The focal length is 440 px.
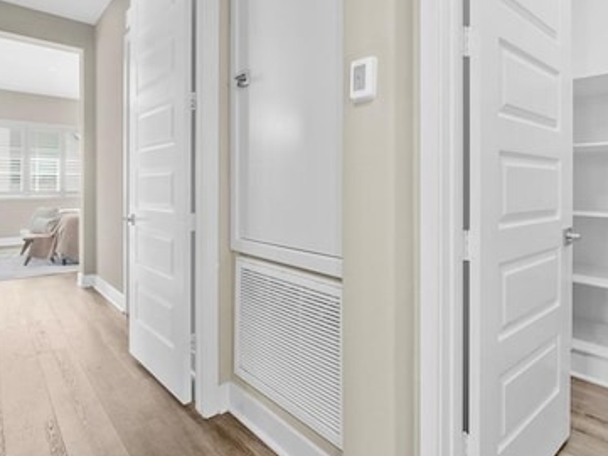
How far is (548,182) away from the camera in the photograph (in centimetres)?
142

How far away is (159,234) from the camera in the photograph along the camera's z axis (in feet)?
8.14

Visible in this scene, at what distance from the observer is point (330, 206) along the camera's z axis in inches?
61.1

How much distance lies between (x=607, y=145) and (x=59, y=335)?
3.75m

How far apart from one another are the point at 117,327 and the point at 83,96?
8.39ft

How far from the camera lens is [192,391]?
231 cm

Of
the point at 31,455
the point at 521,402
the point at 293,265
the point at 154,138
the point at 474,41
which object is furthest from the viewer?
the point at 154,138

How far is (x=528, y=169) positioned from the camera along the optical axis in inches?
51.4

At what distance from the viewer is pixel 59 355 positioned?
3115 mm

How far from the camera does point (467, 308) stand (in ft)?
4.09

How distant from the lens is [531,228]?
1334 millimetres

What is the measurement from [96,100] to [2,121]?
15.0ft

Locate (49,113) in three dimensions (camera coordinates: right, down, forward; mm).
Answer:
(-4449, -2127, 8739)

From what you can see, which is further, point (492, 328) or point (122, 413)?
point (122, 413)

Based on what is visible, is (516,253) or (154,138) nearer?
(516,253)

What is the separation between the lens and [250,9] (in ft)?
6.48

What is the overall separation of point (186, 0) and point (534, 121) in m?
1.71

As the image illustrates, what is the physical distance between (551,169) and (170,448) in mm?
1863

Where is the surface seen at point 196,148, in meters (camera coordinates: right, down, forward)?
(-0.48, -0.38, 2.16)

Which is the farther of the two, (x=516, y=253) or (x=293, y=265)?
(x=293, y=265)

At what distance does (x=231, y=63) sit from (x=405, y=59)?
47.5 inches

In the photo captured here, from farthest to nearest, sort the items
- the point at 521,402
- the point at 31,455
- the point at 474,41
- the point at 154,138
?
1. the point at 154,138
2. the point at 31,455
3. the point at 521,402
4. the point at 474,41

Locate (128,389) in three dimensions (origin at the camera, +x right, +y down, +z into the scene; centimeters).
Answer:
(-86, 82, 255)
